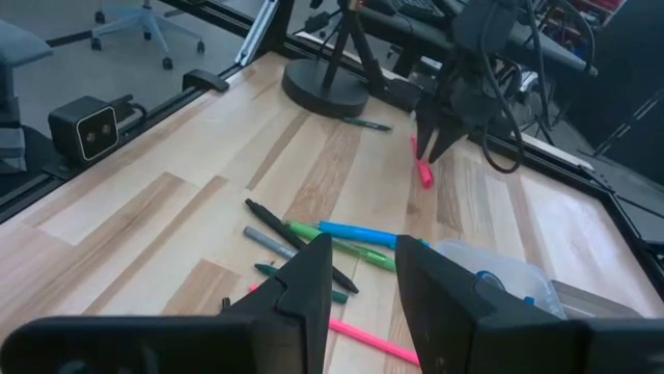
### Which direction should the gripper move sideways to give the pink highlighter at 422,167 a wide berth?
Left

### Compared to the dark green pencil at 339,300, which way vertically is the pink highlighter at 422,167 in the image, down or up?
Up

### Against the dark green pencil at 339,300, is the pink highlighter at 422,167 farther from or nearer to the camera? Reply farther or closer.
Farther

